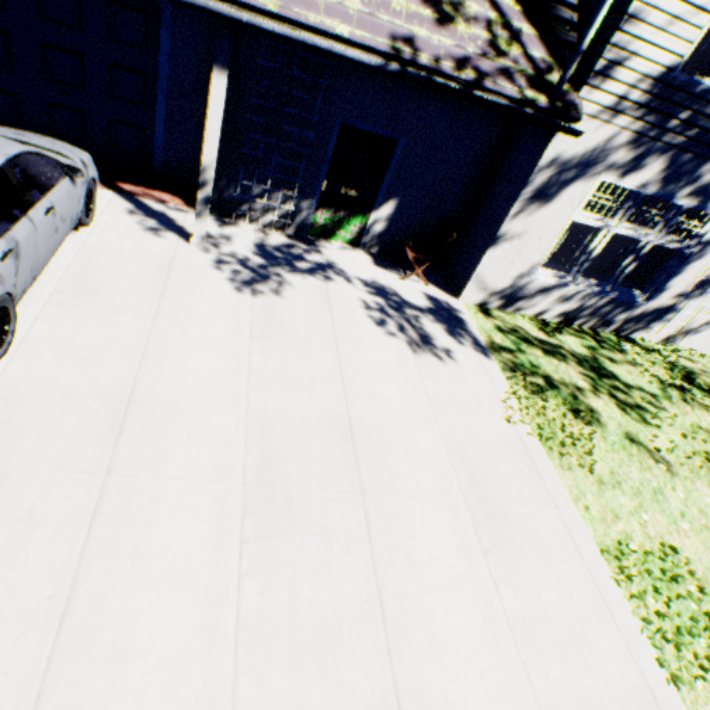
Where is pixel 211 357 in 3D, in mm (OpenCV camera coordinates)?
(-1817, 24, 5511)

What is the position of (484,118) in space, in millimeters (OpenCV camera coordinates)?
(2201, -4073, 7792)

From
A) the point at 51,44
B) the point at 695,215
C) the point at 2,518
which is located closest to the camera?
the point at 2,518

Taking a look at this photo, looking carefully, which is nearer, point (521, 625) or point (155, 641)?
point (155, 641)

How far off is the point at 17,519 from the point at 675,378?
10.8 m

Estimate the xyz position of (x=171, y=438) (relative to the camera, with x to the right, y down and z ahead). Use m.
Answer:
(-1.89, 0.85, 4.49)

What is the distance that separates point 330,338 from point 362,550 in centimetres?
311

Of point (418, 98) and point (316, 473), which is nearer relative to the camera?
point (316, 473)

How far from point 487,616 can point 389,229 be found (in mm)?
6775

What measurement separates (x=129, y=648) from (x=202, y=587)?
0.63 meters

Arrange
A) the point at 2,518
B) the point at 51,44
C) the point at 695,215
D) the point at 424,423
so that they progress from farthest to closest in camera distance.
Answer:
the point at 695,215 → the point at 51,44 → the point at 424,423 → the point at 2,518

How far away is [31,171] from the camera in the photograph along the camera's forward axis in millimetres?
4821

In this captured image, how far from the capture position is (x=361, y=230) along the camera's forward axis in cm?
892

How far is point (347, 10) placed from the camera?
545 centimetres

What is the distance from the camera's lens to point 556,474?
6.08 meters

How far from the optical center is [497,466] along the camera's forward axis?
5818 mm

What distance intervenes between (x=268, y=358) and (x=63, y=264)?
310cm

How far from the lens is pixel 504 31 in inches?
248

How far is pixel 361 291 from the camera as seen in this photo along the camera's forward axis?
790 cm

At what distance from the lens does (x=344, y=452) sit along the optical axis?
16.9 ft

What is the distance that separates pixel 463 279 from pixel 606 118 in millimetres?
3256

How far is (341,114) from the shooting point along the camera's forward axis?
7.36m

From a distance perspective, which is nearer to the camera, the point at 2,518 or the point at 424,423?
the point at 2,518
